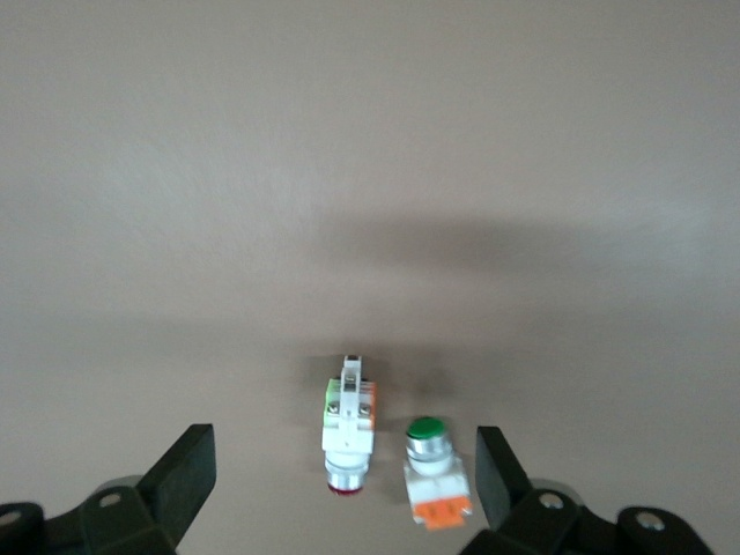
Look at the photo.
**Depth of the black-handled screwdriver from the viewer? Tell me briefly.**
I don't see the black-handled screwdriver anywhere in the frame.

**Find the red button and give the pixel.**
(348, 431)

